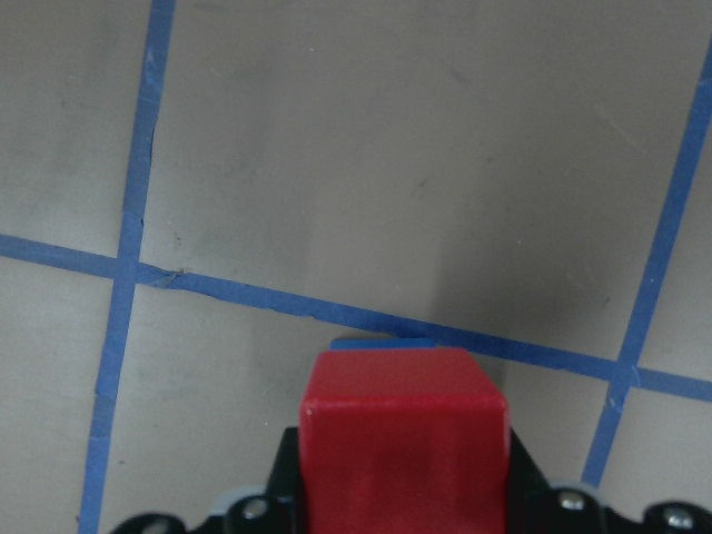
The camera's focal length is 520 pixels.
Q: Report the depth value at the surface at (413, 154). In cm, please. A rough figure will do. Answer in a sentence.
A: Seen from the camera, the surface at (413, 154) lies at a depth of 23 cm.
Q: how far away is the surface at (562, 148) from the camera in this shot
In cm, please. A rough figure will do. Answer in a sentence.
A: The distance between the lens and the surface at (562, 148) is 23 cm.
Q: Camera-to-surface at (388, 236) range in cm? A rough figure will do. Answer in a sentence.
A: Along the camera's viewing axis, the surface at (388, 236) is 23 cm out.
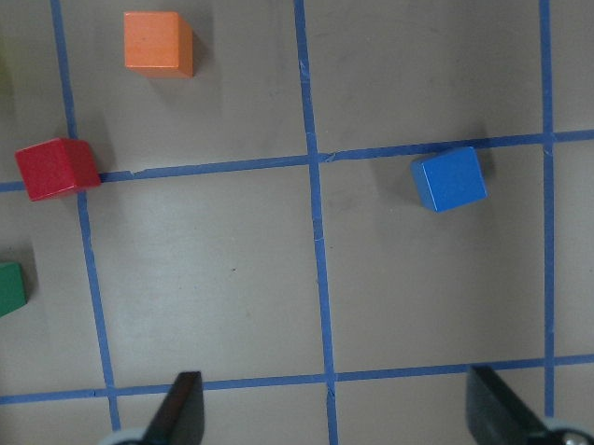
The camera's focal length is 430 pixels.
Q: Report the depth value at the surface at (557, 325). In cm, please. A rough figure will do. Answer in a sentence.
A: Seen from the camera, the surface at (557, 325) lies at a depth of 46 cm.
Q: how far away is the surface at (214, 20) from the camera in this shot
In cm, please. A rough figure will do. Answer in a sentence.
A: The distance between the lens and the surface at (214, 20) is 43 cm.
Q: Camera-to-surface at (441, 241) range in cm? A rough figure will do. Answer in a sentence.
A: Along the camera's viewing axis, the surface at (441, 241) is 45 cm out.
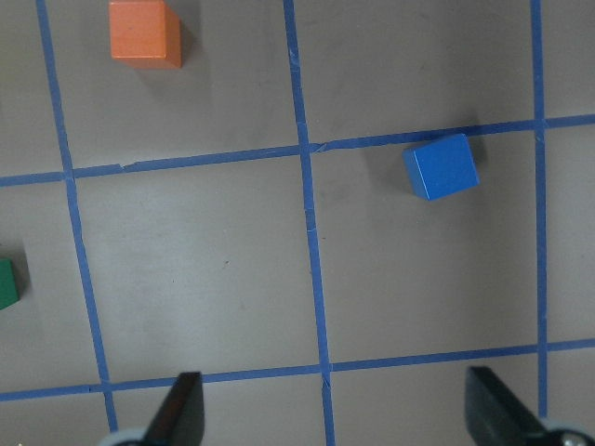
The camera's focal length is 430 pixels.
Q: Report the depth value at the surface at (477, 113). In cm, please. A rough figure will do. Answer in a sentence.
A: Seen from the camera, the surface at (477, 113) lies at a depth of 43 cm.
Q: how far away is the surface at (517, 220) from the camera in this shot
In cm, please. A rough figure will do. Answer in a sentence.
A: The distance between the lens and the surface at (517, 220) is 45 cm.
Q: Camera-to-surface at (348, 216) range in cm? A rough figure will do. Answer in a sentence.
A: Along the camera's viewing axis, the surface at (348, 216) is 45 cm out.
